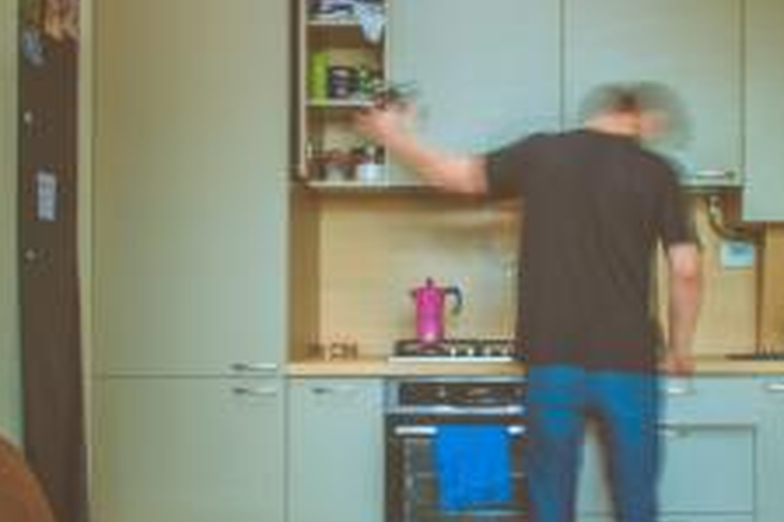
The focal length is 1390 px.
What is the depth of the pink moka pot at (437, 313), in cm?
468.8
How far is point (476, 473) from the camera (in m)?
4.191
